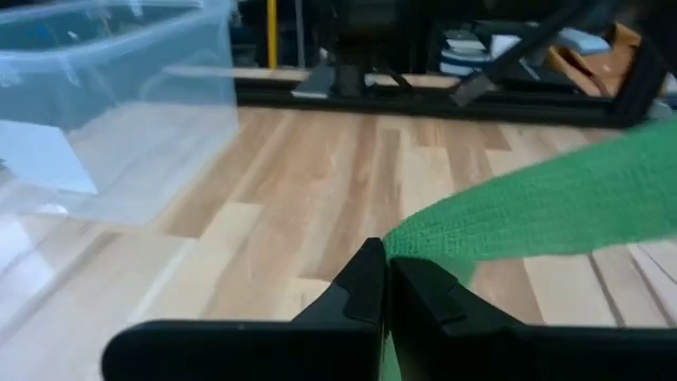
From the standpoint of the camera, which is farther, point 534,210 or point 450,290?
point 534,210

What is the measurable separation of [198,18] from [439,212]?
0.316 m

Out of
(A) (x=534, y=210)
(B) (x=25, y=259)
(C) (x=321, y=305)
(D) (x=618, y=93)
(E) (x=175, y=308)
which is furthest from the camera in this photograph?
(D) (x=618, y=93)

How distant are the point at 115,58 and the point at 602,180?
0.281 m

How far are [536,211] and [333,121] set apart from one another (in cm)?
40.1

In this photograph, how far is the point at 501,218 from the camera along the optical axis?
99 mm

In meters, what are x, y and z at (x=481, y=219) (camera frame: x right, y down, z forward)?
(0.041, 0.007, 0.100)

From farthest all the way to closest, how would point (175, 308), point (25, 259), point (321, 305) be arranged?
point (25, 259)
point (175, 308)
point (321, 305)

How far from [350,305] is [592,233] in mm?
81

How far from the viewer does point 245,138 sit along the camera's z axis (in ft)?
1.436

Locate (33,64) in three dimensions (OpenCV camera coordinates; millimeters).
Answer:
(-186, -79, 205)

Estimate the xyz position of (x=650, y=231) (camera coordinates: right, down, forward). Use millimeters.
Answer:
(89, 11, 98)

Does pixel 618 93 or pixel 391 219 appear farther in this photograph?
pixel 618 93

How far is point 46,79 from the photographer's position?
0.215m

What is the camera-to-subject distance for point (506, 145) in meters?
0.423

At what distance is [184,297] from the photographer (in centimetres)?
24.2

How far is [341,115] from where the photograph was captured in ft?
1.620

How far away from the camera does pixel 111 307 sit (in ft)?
0.771

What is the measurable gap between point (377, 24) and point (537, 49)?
20.0 cm

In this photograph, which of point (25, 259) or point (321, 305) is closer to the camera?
point (321, 305)

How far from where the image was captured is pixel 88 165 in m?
0.262

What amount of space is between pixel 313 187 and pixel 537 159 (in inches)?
10.43

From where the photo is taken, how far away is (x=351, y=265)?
0.083 meters
